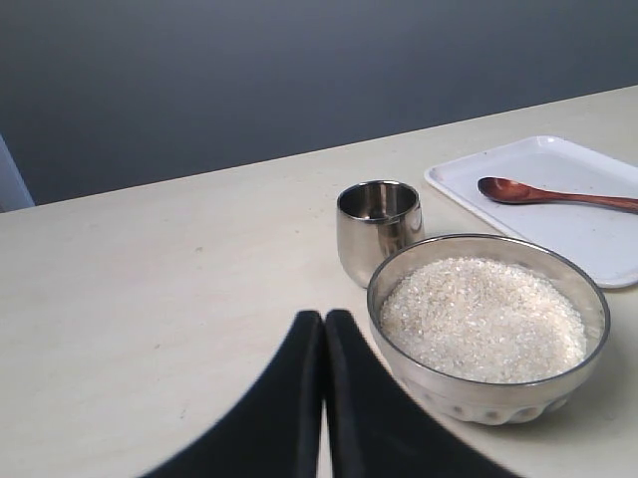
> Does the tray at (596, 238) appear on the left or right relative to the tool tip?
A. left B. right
B.
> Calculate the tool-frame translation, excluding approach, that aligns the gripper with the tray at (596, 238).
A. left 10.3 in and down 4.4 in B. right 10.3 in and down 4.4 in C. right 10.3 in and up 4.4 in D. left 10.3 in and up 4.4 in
B.
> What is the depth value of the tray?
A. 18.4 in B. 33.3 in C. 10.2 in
A.
